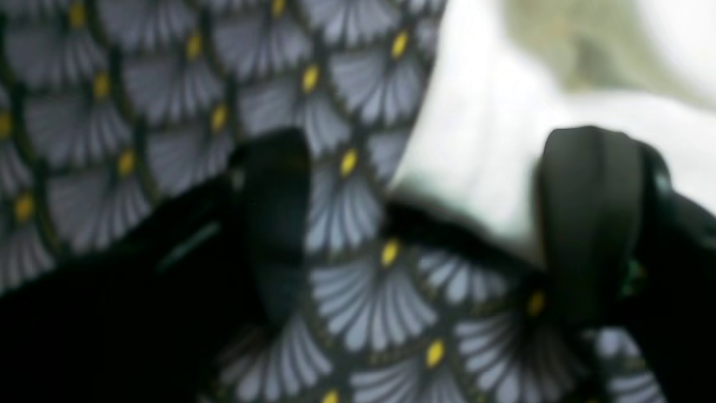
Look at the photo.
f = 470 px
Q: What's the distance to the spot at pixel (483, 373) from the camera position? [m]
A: 0.116 meters
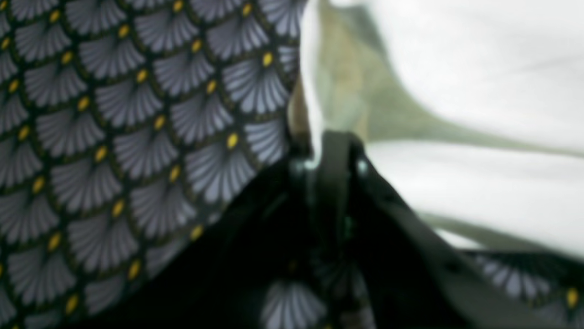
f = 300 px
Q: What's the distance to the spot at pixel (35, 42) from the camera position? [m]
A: 0.162 meters
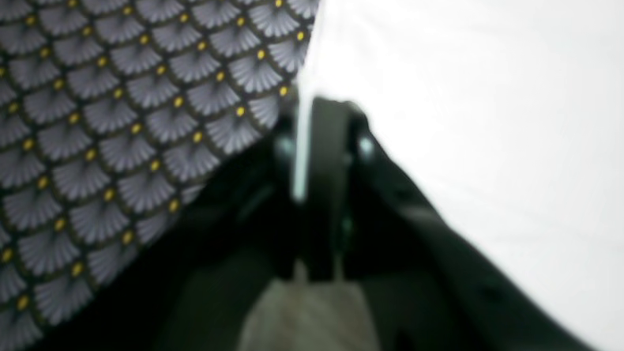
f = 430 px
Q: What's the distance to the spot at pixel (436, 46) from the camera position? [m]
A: 0.247 meters
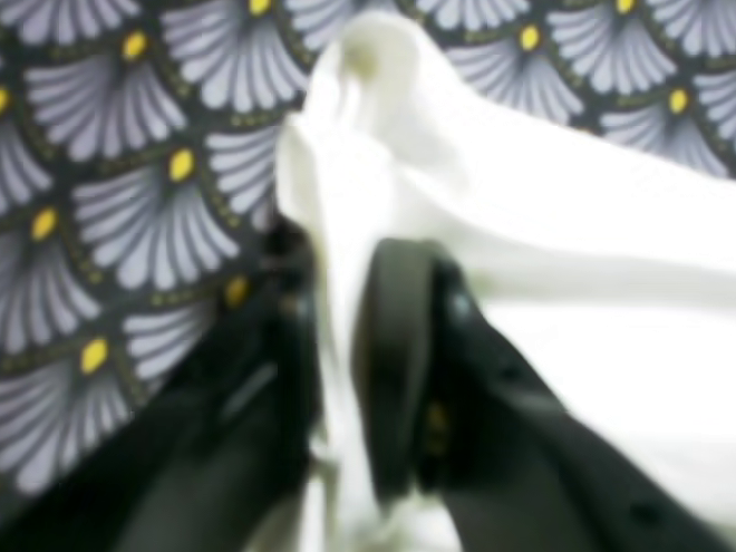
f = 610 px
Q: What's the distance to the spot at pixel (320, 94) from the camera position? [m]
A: 0.127 meters
